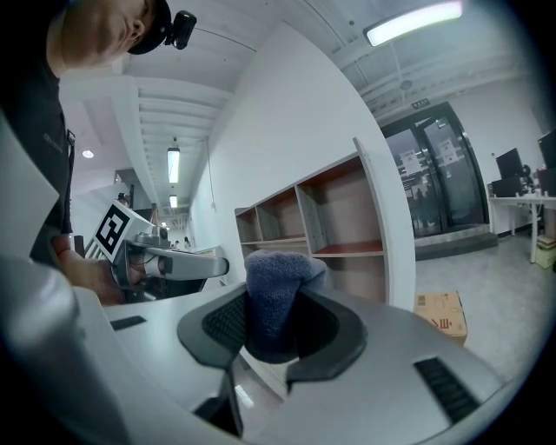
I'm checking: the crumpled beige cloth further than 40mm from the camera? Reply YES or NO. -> not in frame
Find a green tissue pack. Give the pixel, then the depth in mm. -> not in this picture
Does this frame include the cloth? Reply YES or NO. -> YES
